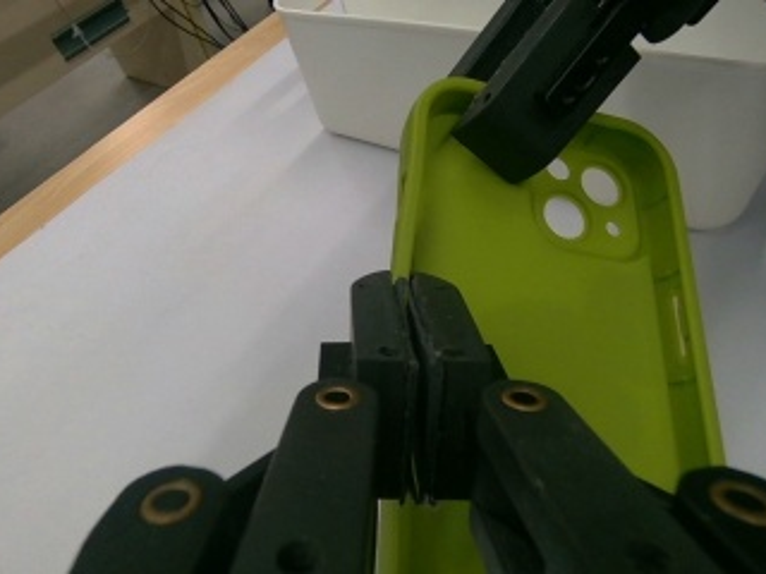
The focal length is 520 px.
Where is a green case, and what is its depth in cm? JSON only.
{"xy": [561, 247], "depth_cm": 11.7}
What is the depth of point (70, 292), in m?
0.33
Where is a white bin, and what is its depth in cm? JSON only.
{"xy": [719, 87], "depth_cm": 19.8}
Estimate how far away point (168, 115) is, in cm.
48.7
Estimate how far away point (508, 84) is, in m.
0.10
